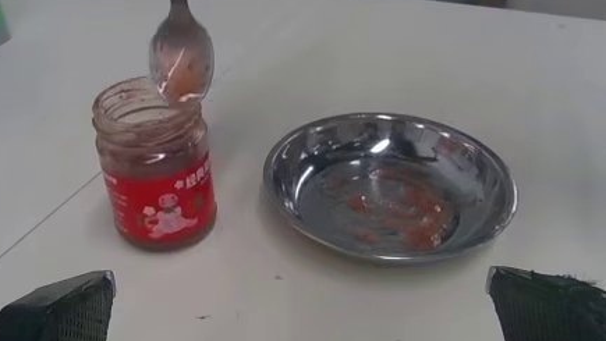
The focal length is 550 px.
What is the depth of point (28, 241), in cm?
31.4
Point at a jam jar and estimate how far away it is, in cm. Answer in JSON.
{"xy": [151, 141], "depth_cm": 26.1}
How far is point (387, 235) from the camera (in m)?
0.306
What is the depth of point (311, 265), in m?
0.295
